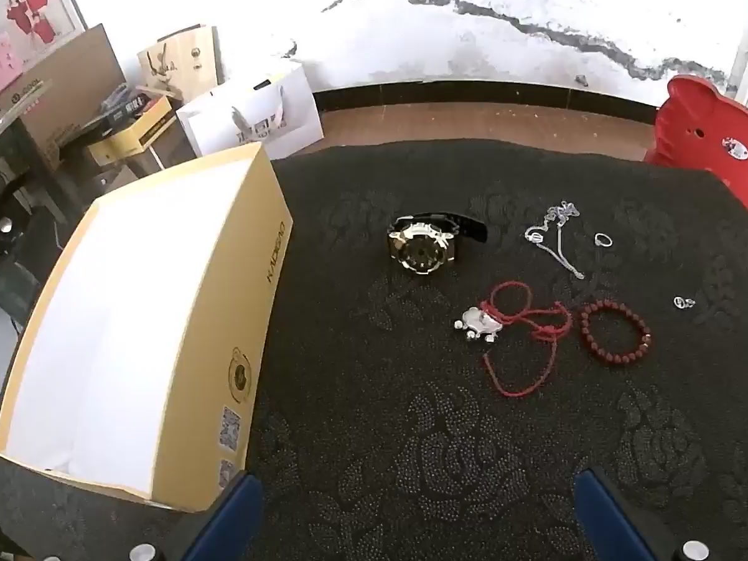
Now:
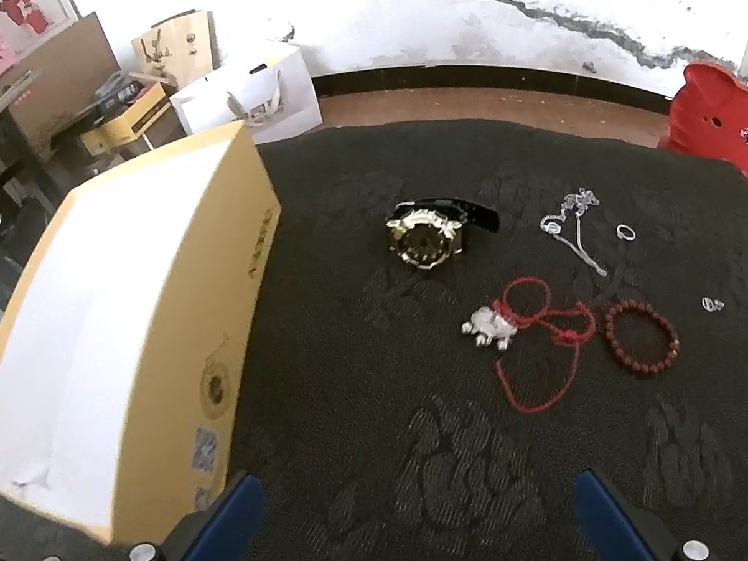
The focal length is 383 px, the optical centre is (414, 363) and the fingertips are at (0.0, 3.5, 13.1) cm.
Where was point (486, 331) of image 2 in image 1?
[476, 327]
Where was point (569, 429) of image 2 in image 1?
[549, 411]
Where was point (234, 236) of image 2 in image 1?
[255, 246]
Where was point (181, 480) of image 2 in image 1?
[210, 453]
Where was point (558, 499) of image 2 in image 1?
[539, 471]
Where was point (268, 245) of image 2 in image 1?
[282, 253]
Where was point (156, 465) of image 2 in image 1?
[190, 437]
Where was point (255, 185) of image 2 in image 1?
[271, 200]
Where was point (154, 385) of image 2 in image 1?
[191, 368]
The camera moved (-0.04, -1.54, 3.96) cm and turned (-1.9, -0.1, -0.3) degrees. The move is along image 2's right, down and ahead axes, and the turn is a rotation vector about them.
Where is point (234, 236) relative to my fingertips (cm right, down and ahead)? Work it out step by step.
In image 1: (255, 246)
Lens distortion: too large to triangulate
Estimated depth ≈ 24.7 cm
Right of the camera ≈ -13.1 cm
Down from the camera ≈ -9.3 cm
From the fingertips = (right, down, depth) − fingertips = (-13.1, -9.3, 24.7) − (0.0, 3.5, 13.1) = (-13.1, -12.8, 11.6) cm
Between the fingers? no
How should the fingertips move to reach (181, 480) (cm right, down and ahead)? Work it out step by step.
In image 1: (210, 453)
Lens distortion: too large to triangulate
Estimated depth ≈ 17.8 cm
Right of the camera ≈ -13.0 cm
Down from the camera ≈ 6.6 cm
From the fingertips = (right, down, depth) − fingertips = (-13.0, 6.6, 17.8) − (0.0, 3.5, 13.1) = (-13.0, 3.1, 4.7) cm
Between the fingers? no
